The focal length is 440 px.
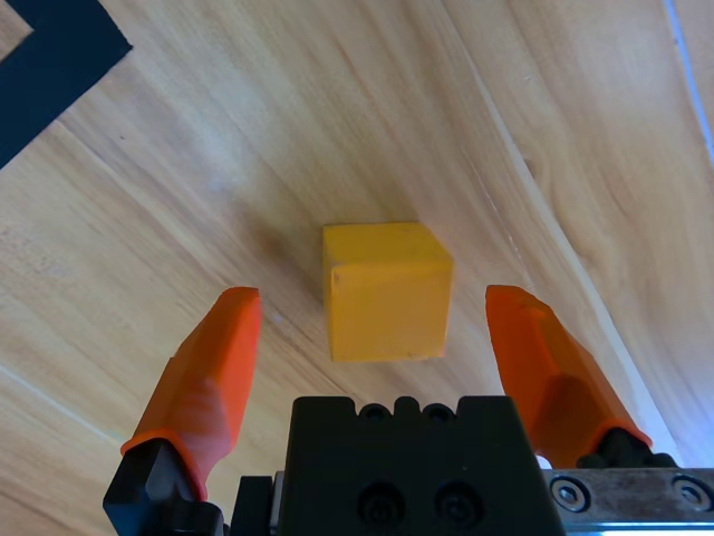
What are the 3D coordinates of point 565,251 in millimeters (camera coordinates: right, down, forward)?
(91, -11, 189)

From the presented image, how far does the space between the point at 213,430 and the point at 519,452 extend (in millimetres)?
69

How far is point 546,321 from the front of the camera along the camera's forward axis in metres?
0.12

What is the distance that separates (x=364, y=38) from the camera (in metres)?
0.14

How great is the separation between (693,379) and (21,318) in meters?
0.33

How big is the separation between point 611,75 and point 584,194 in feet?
0.15

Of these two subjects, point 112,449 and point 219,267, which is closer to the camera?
point 219,267

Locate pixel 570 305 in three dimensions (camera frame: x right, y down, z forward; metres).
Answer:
(0.099, 0.013, 0.202)

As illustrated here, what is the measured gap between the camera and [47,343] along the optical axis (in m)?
0.17

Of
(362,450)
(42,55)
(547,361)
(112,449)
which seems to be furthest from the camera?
(112,449)

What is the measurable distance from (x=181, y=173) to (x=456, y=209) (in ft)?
0.34

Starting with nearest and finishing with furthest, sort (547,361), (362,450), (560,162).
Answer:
(362,450), (547,361), (560,162)

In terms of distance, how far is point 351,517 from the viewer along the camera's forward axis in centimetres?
6.2

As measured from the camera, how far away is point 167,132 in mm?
147

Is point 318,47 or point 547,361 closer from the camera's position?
point 547,361

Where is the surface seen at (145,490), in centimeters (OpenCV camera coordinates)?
(-3.8, 3.8, 7.7)

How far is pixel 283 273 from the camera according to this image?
17.6cm

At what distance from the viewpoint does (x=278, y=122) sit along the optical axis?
151 mm

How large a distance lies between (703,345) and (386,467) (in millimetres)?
236

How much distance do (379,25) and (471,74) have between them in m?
0.04

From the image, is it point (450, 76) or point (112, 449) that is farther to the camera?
point (112, 449)

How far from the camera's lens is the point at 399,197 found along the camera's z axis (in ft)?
0.55

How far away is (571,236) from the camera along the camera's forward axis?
0.610ft
